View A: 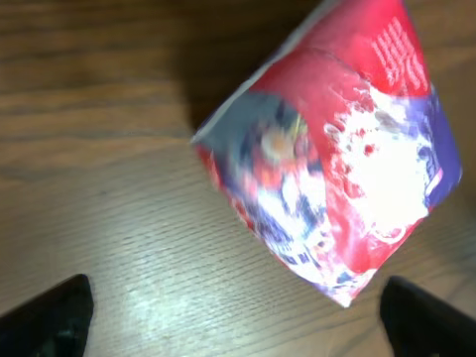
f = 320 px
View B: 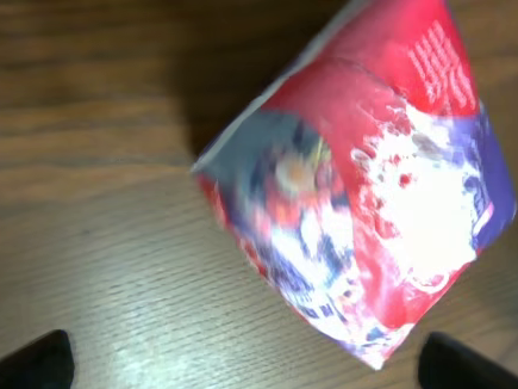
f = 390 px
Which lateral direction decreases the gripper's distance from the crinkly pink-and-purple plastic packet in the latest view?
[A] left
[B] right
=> [B]
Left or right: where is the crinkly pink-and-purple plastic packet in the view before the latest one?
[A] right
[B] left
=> [A]
